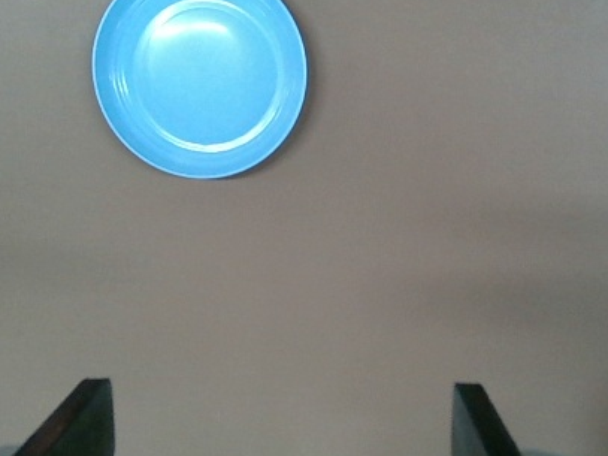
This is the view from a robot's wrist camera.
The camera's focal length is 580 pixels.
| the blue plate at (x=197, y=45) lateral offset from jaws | 11 cm to the left |
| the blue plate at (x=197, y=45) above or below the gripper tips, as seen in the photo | above |
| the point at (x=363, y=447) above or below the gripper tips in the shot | below |
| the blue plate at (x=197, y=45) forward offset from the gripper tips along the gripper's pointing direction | 40 cm |
